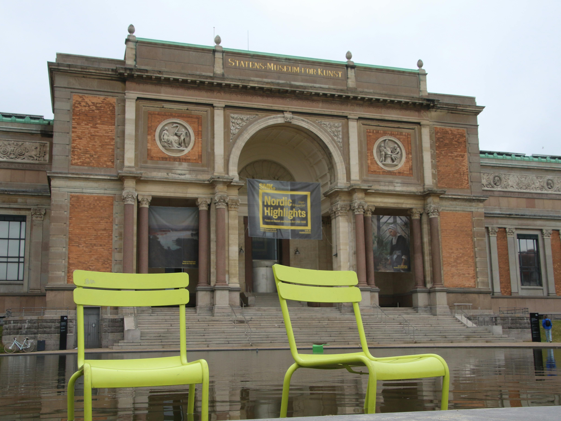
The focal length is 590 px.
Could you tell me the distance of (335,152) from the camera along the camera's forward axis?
2773 cm

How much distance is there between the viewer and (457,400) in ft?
19.6

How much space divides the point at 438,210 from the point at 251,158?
1021cm

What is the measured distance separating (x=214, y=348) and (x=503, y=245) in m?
21.9

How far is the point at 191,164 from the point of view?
2583 centimetres

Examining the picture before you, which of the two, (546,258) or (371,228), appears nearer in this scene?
(371,228)

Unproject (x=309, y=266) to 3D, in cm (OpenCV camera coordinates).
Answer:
(152, 299, 3116)

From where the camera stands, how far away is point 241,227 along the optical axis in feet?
104

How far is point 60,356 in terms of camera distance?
17.4 m

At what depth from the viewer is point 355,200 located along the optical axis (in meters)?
27.2

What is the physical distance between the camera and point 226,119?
26.7 meters

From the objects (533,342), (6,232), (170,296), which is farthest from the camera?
(6,232)

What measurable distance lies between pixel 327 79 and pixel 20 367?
66.1ft

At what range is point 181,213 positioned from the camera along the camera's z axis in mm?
25557

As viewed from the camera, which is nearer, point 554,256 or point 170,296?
point 170,296

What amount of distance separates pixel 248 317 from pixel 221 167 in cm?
671

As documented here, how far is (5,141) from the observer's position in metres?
28.0

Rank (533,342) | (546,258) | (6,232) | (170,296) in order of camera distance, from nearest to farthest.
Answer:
(170,296)
(533,342)
(6,232)
(546,258)

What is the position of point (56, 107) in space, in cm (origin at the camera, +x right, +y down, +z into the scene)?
(-942, -432, 2444)

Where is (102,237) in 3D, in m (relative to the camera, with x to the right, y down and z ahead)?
(-7.43, 1.12, 24.38)

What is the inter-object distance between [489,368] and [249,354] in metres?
7.01

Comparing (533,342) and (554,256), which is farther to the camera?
(554,256)

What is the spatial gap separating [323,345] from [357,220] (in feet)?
25.5
